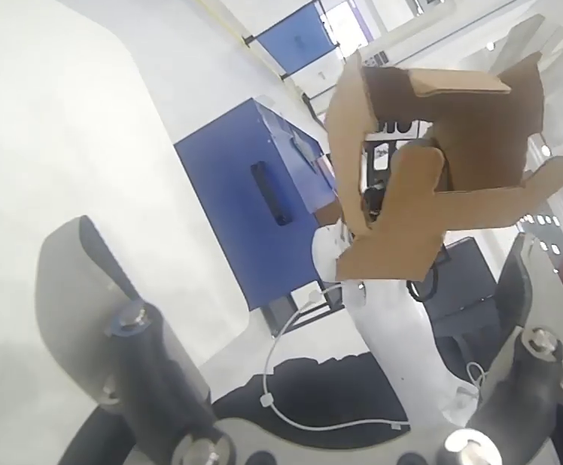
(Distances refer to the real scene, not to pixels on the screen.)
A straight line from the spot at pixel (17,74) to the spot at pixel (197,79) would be 104.6in long.
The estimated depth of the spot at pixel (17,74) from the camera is 18.1in.
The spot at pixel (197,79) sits 113.9in from the camera.
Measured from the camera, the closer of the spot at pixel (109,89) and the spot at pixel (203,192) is the spot at pixel (109,89).
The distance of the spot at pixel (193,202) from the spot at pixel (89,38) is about 12.3in.
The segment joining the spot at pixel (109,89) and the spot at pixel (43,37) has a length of 4.3in.
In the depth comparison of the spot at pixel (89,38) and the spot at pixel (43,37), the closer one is the spot at pixel (43,37).
